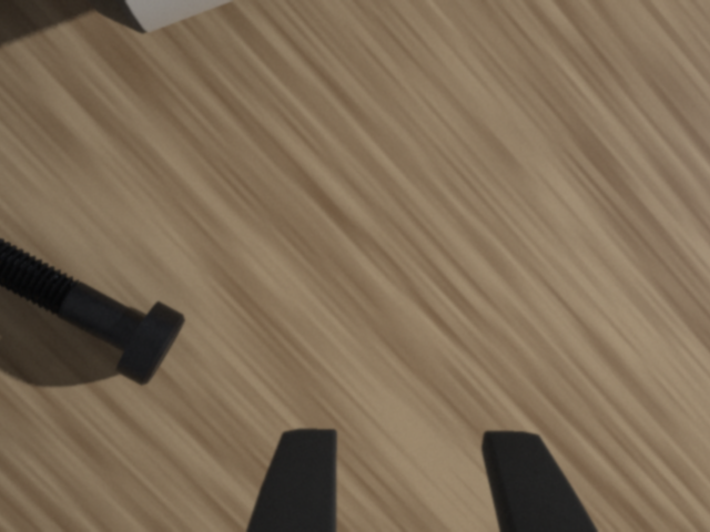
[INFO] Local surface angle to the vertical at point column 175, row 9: 3 deg
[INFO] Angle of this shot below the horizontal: 83 deg
